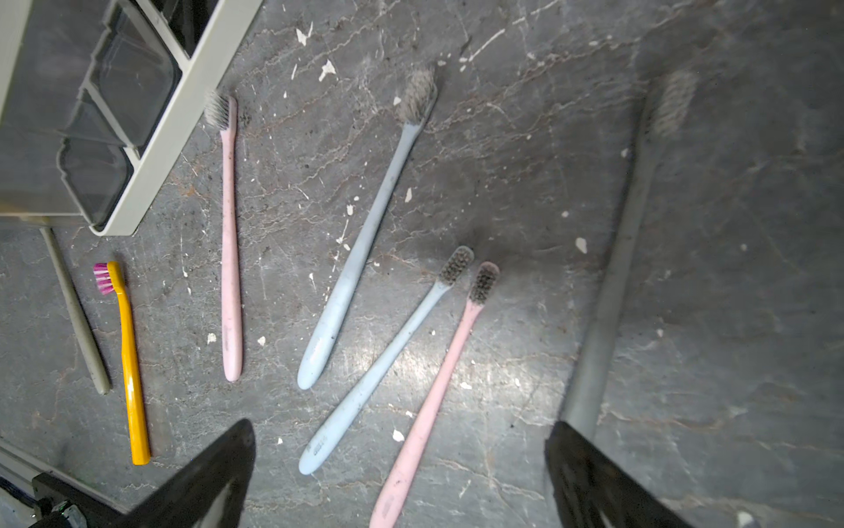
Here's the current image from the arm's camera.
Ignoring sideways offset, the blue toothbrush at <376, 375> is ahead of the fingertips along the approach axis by 66 millimeters.
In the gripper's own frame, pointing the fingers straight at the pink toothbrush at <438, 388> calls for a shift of 16 millimeters to the right and 43 millimeters down.
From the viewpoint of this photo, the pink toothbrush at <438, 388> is 164 millimeters away.
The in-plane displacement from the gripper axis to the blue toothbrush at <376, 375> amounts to 19 millimeters to the left and 44 millimeters down.
